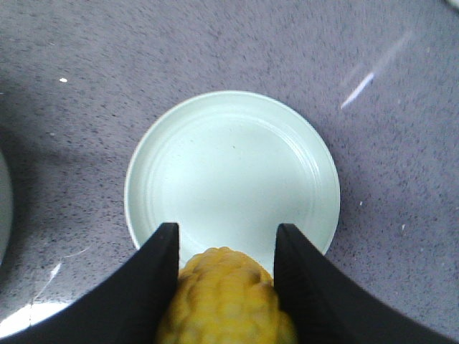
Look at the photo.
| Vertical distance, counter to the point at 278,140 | 0.017 metres |
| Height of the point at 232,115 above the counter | 0.019 metres |
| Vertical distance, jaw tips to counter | 0.227 metres |
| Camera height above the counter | 0.351 metres |
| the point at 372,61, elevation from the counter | 0.000 metres |
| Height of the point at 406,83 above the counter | 0.000 metres |
